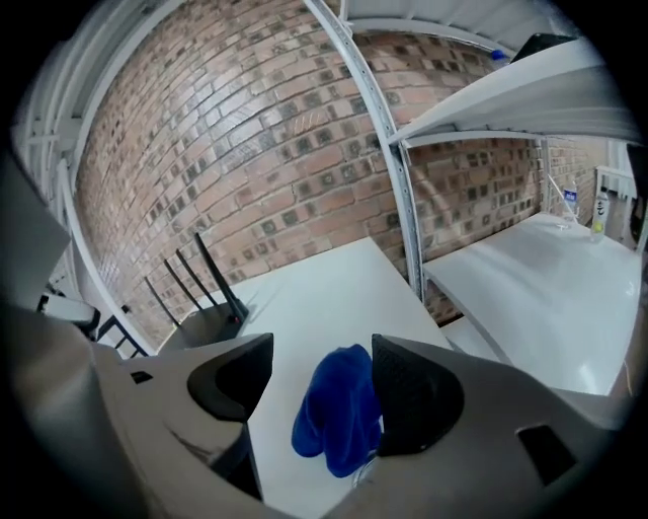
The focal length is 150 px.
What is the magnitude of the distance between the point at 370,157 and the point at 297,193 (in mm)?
241

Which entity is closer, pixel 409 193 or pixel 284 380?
pixel 284 380

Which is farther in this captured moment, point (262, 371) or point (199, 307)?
point (199, 307)

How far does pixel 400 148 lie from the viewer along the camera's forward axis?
31.5cm

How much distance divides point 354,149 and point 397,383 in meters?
0.50

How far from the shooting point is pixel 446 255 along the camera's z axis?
1.520ft

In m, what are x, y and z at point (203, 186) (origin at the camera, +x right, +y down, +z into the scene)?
(-0.426, -0.256, 0.424)

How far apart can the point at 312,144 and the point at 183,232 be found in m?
0.60

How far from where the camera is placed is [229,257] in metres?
0.54

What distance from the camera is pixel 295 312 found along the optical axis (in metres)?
0.30

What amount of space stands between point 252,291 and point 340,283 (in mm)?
305

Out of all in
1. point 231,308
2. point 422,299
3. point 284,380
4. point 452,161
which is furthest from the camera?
point 422,299

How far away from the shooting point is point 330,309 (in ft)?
0.89

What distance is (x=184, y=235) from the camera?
1.649ft

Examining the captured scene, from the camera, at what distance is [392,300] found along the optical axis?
0.761 feet

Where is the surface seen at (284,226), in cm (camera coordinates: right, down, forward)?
(-13.1, -10.5, 48.4)

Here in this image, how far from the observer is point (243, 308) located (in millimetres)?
332
